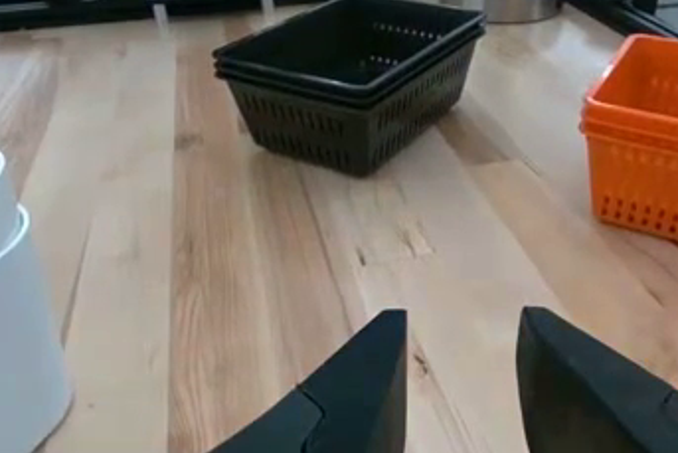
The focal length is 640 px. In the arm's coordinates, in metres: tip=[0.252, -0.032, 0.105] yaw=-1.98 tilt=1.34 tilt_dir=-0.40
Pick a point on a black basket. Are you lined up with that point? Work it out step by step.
Black basket: at (337, 123)
Where the gripper would land, going straight down: below the image
Gap right in the image ≈ -0.050 m
Gap up in the image ≈ 0.253 m
Image right, in the arm's axes = (cos(yaw), sin(yaw)) = (cos(-1.98), sin(-1.98)) = (-0.398, -0.917)
Image up, in the arm's axes = (-sin(yaw), cos(yaw)) = (0.917, -0.398)
Move = gap right · image right + gap up · image up = -0.050 · (-0.398, -0.917) + 0.253 · (0.917, -0.398) = (0.252, -0.055) m
New position = tip + move = (0.252, -0.032) + (0.252, -0.055) = (0.504, -0.087) m
Distance to move = √(0.252² + (-0.055)²) = 0.258 m
Lined up (within 0.02 m)? 0.258 ≥ 0.02, so no
